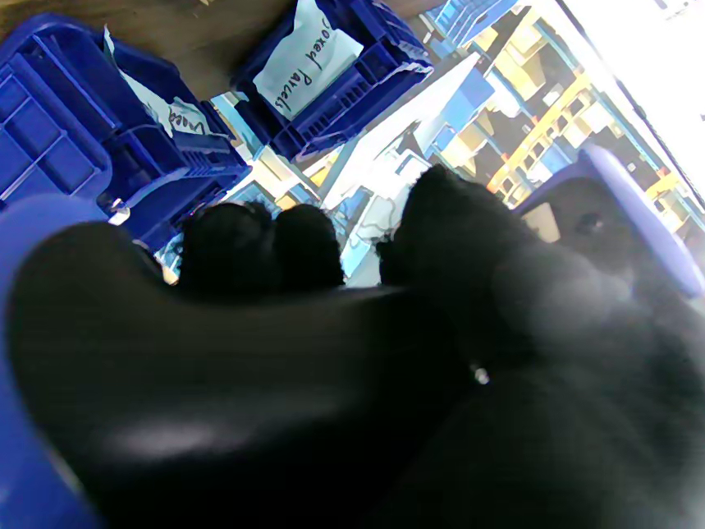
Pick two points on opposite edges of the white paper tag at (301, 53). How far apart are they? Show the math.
Physical size ~ 12.3 cm
Endpoints: (261, 94), (330, 25)
Size in the image = sqrt((330 - 261)**2 + (94 - 25)**2) = 98 px
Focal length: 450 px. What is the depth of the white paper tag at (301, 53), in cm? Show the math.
Distance = focal length * physical size / size in the image = 450 * 12.3 / 98 = 56.5 cm
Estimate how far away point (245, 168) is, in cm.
43.5
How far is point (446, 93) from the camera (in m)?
1.02
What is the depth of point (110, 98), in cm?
29.6
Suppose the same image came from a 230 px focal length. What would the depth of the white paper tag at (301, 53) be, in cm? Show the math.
Distance = focal length * physical size / size in the image = 230 * 12.3 / 98 = 28.9 cm
